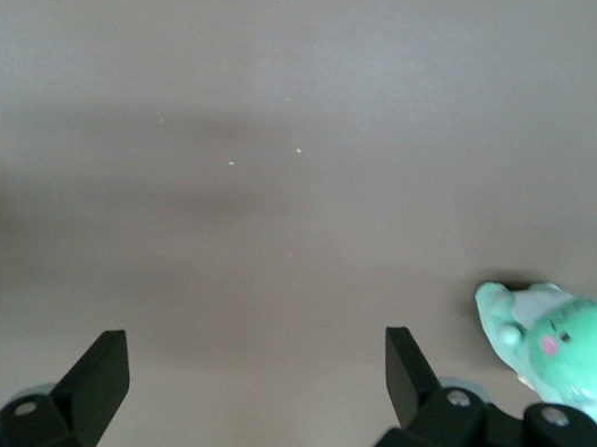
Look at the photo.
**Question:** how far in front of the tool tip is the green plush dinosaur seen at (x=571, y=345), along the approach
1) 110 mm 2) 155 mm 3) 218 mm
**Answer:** 3

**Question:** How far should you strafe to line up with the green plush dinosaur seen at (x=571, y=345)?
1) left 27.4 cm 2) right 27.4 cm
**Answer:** 2

